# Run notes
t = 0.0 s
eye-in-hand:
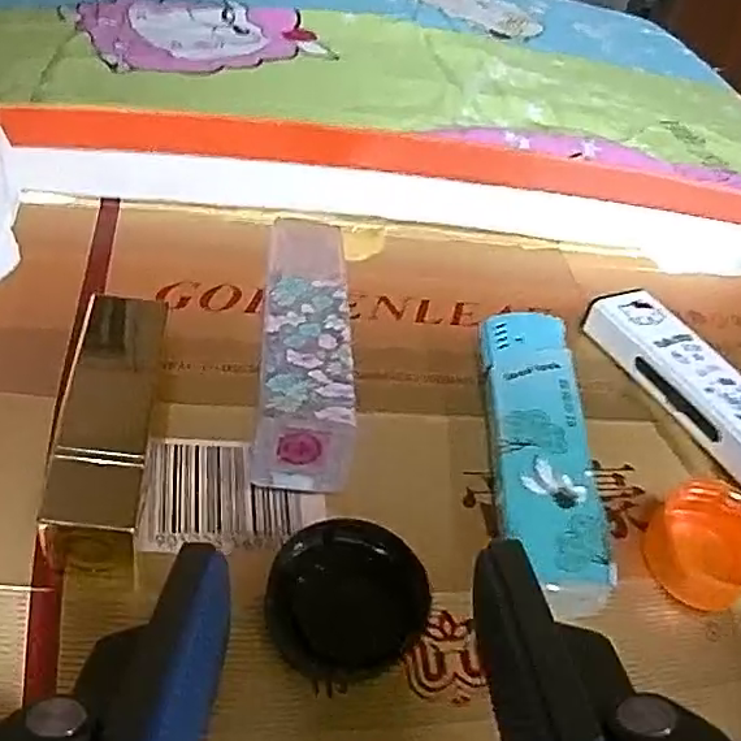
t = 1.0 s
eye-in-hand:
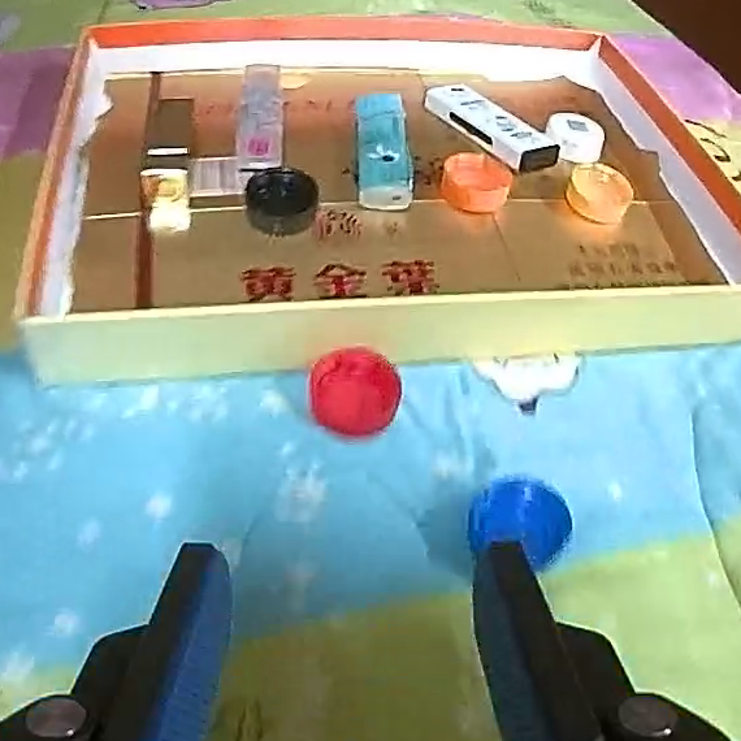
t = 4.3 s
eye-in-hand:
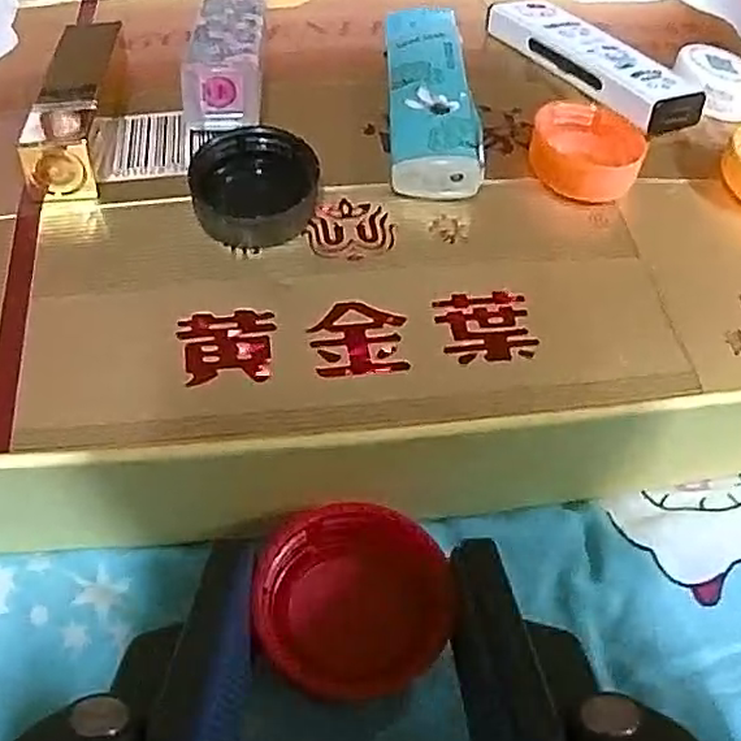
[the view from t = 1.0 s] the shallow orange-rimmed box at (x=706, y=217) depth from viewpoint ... 35.4 centimeters
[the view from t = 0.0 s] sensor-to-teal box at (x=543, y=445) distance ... 17.4 centimeters
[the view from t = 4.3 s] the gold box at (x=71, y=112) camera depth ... 17.9 centimeters
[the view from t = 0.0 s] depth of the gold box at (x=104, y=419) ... 14.7 centimeters
